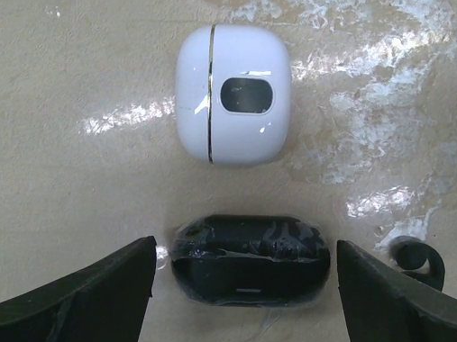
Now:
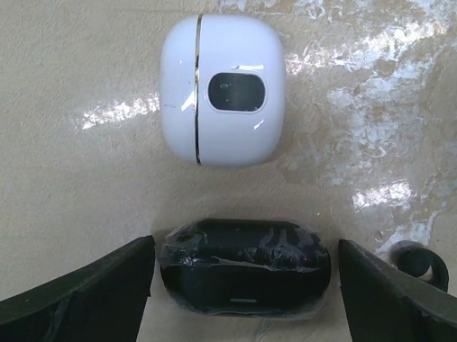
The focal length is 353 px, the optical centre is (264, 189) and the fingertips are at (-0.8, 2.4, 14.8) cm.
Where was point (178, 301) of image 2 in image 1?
[187, 293]
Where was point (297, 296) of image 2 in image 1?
[302, 285]
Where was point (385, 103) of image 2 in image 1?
[383, 107]
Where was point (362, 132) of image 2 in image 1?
[362, 133]
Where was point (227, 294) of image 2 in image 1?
[233, 285]
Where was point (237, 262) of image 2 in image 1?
[242, 253]
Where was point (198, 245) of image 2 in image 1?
[206, 238]
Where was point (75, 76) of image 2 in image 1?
[95, 82]
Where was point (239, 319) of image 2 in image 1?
[246, 309]
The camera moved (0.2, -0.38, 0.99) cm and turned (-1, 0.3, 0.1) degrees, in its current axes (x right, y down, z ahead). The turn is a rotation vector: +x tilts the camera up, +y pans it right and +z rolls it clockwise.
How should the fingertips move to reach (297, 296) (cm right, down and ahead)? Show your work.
In image 1: (302, 285)
Lens distortion: small
Without the rotation = (302, 285) rotated by (1, -0.3, -0.1) degrees = (300, 278)
Disparity in y = 278 - 296 = -18 px
Pixels from centre = 278 - 189 = 89 px
Depth = (focal length * move down - pixels from centre * move ahead) / disparity = (353 * (-0.38) - 89 * 0.99) / (-18) = (-134.14 - 88.11) / (-18) = -222.25 / (-18) = 12.3 cm
Right of the camera = (x - centre x) * depth / focal length = (297 - 264) * 12.3 / 353 = 1.1 cm
Down from the camera = (y - centre y) * depth / focal length = (296 - 189) * 12.3 / 353 = 3.7 cm
Offset = (right, down, depth) - fingertips = (1.1, 3.7, 12.3) - (-0.8, 2.4, 14.8) = (1.9, 1.3, -2.5) cm
Between the fingers? maybe
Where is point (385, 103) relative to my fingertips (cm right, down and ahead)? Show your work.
In image 1: (383, 107)
Lens distortion: small
Without the rotation = (383, 107) rotated by (1, -0.3, -0.1) degrees = (381, 100)
Disparity in x = 381 - 385 = -4 px, too small to triangulate
Depth ~ 14.0 cm
Right of the camera = (x - centre x) * depth / focal length = (385 - 264) * 14.0 / 353 = 4.8 cm
Down from the camera = (y - centre y) * depth / focal length = (103 - 189) * 14.0 / 353 = -3.4 cm
Offset = (right, down, depth) - fingertips = (4.8, -3.4, 14.0) - (-0.8, 2.4, 14.8) = (5.6, -5.8, -0.8) cm
Between the fingers? no
